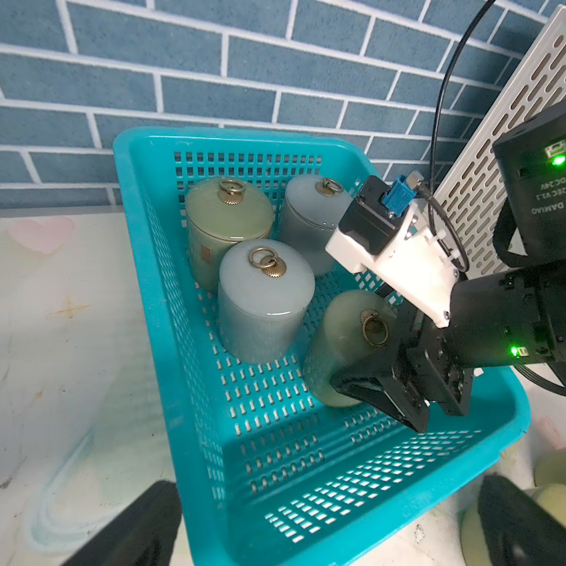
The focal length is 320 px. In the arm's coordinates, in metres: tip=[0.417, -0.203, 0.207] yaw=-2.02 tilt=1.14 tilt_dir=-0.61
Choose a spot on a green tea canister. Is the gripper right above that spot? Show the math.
Green tea canister: at (334, 338)
Where the gripper would land: (255, 523)
Gap right in the image ~ 0.040 m
Gap up in the image ~ 0.113 m
Image right, in the arm's axes = (cos(yaw), sin(yaw)) = (cos(-2.02), sin(-2.02)) = (-0.434, -0.901)
Image up, in the arm's axes = (-sin(yaw), cos(yaw)) = (0.901, -0.434)
Move = gap right * image right + gap up * image up = 0.040 * (-0.434, -0.901) + 0.113 * (0.901, -0.434) = (0.084, -0.085) m
New position = tip + move = (0.417, -0.203) + (0.084, -0.085) = (0.501, -0.288) m
Length of the move = sqrt(0.084**2 + (-0.085)**2) = 0.120 m
Lined up (within 0.02 m)? 0.120 >= 0.02, so no
